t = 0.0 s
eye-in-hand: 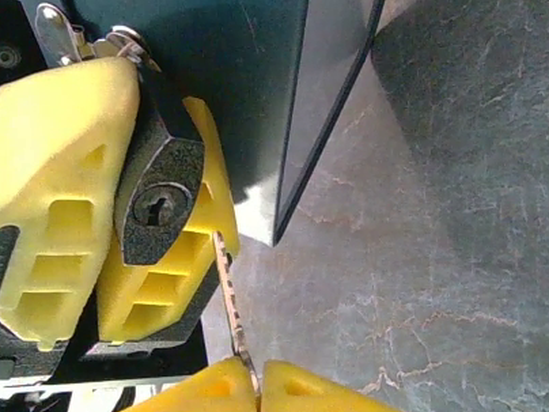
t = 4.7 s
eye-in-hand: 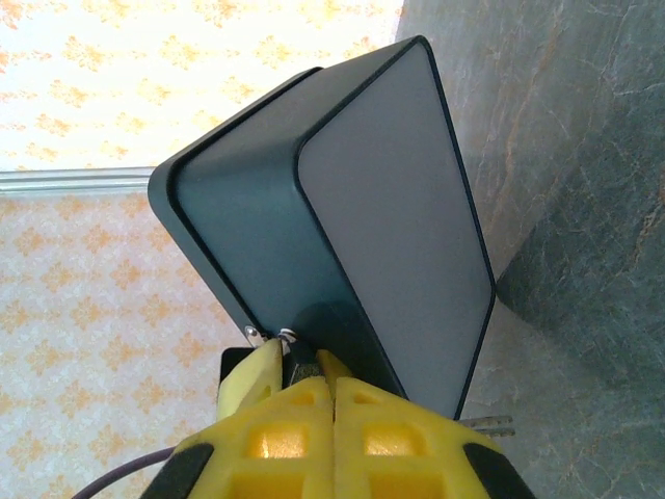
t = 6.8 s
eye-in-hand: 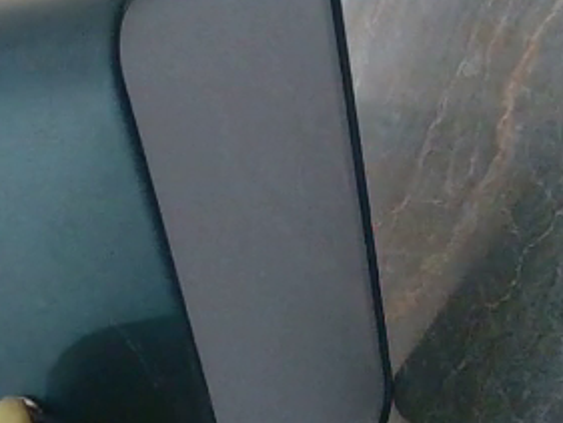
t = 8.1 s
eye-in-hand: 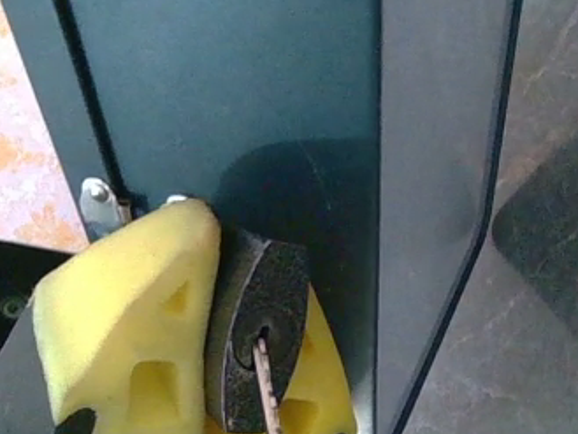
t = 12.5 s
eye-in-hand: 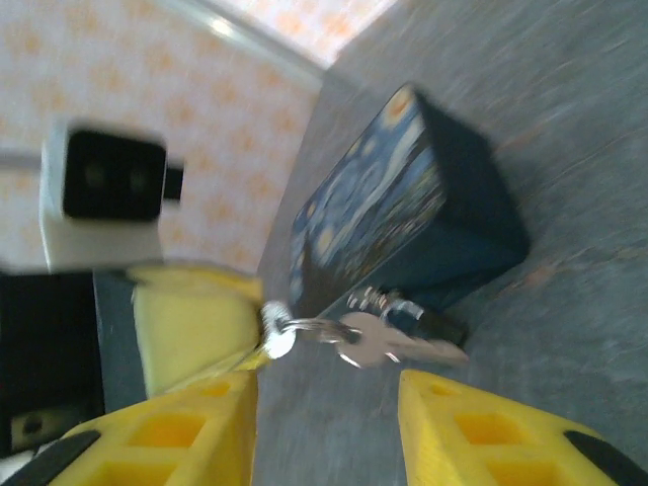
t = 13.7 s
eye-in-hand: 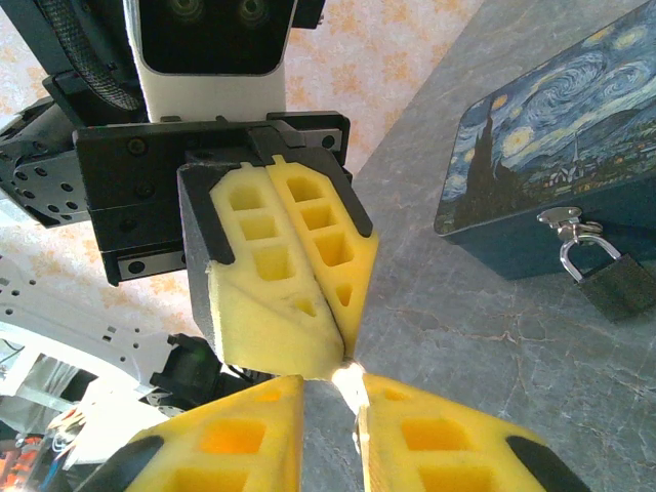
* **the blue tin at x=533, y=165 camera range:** 23 centimetres
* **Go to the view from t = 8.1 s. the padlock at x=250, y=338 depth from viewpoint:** 11 centimetres
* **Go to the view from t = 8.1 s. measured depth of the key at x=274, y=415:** 10 centimetres
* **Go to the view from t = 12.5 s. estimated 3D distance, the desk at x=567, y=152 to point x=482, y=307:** 10 centimetres
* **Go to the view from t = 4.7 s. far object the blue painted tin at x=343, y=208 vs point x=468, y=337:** Point x=468, y=337
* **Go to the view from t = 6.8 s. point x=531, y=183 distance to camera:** 22 centimetres
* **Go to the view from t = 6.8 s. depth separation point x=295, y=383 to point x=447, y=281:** 7 centimetres
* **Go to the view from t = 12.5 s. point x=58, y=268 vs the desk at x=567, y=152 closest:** Point x=58, y=268
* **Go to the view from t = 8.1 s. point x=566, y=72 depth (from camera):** 23 centimetres
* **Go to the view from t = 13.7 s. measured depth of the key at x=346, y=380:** 10 centimetres
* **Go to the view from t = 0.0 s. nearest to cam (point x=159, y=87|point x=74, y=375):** Point x=159, y=87
